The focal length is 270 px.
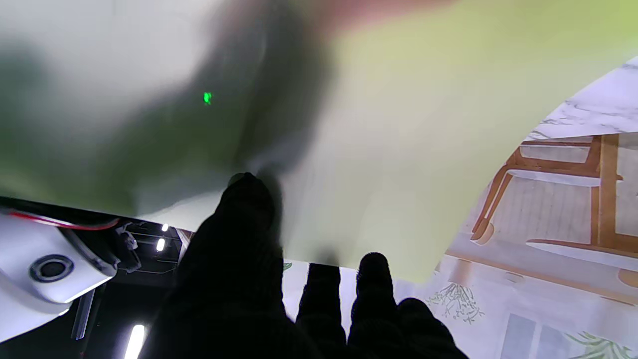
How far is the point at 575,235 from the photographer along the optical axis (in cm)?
42.9

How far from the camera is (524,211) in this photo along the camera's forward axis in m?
0.49

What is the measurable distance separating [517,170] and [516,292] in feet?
0.71

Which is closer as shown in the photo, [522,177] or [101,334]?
[522,177]

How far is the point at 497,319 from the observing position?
464mm

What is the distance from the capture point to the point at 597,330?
0.38 m

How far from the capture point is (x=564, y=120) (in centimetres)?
28.6

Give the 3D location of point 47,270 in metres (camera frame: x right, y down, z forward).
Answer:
(-0.100, 0.030, 0.100)

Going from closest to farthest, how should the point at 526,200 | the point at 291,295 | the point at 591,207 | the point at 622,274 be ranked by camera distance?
the point at 622,274 → the point at 591,207 → the point at 526,200 → the point at 291,295

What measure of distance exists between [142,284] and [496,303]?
205.43 inches

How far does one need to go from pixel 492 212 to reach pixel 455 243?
92 mm

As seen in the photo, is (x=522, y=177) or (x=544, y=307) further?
(x=522, y=177)

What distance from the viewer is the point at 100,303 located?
156.10 inches

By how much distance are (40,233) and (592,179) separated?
634mm

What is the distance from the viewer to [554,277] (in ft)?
1.41

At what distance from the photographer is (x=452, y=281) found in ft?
1.76

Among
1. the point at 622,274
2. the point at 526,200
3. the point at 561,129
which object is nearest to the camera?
the point at 561,129

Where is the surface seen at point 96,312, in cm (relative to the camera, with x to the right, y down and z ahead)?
(-310.5, 173.9, 385.2)

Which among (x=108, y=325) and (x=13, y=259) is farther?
(x=108, y=325)

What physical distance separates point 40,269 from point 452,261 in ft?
1.97

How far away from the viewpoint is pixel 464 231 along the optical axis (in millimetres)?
553

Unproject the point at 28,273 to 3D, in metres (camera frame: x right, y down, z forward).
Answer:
(-0.103, 0.030, 0.097)

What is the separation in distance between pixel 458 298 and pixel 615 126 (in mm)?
367
